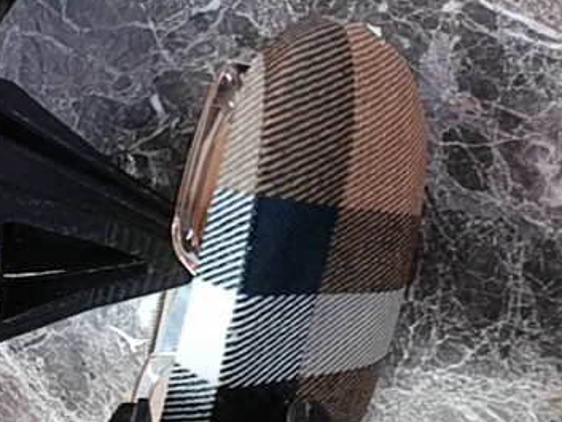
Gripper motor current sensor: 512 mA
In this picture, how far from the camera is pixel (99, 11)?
Roughly 0.200 m from the viewpoint.
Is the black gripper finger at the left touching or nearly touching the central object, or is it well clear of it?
The black gripper finger is touching or nearly touching the side of the object.
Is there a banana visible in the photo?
No, there is not.
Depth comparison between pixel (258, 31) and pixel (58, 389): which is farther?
I think pixel (58, 389).
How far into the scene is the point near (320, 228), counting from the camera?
About 0.098 m from the camera.
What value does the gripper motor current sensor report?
512 mA
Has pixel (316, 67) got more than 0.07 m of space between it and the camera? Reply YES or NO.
YES
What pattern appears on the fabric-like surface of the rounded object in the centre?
A plaid check pattern
